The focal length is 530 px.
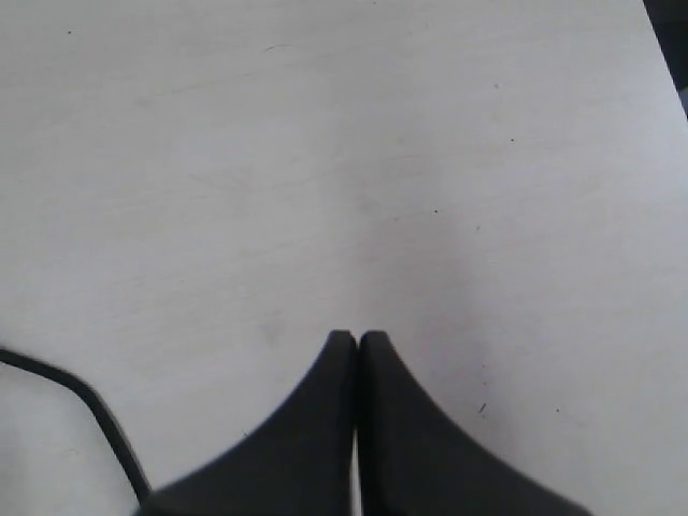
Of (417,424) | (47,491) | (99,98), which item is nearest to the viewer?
(417,424)

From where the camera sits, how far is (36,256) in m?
0.32

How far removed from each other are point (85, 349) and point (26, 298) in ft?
0.15

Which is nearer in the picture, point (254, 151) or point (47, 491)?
point (47, 491)

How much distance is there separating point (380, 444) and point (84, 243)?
0.30 m

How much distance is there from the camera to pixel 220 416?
1.049 ft

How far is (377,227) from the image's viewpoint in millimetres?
366

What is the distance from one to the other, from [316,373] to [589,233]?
36.0 cm

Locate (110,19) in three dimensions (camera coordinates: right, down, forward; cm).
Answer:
(-15.5, -14.5, 35.7)

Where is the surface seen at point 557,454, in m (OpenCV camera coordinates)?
(0.144, 0.146, 0.359)

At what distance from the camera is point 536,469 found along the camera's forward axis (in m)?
0.35

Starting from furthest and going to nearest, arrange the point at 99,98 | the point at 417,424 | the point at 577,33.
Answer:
the point at 577,33, the point at 99,98, the point at 417,424

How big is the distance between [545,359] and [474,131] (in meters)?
0.17

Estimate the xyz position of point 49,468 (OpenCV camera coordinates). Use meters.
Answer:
(-0.162, 0.128, 0.296)

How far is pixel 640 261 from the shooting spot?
0.40m

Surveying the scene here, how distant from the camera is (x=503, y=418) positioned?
35.6cm

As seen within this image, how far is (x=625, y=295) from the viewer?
395mm

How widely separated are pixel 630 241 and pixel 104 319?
14.68 inches

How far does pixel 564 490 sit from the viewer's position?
35.5cm

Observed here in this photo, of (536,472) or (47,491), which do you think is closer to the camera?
(47,491)

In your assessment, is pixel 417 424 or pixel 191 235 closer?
pixel 417 424

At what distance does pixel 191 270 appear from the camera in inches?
13.15

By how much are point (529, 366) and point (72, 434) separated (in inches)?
11.41
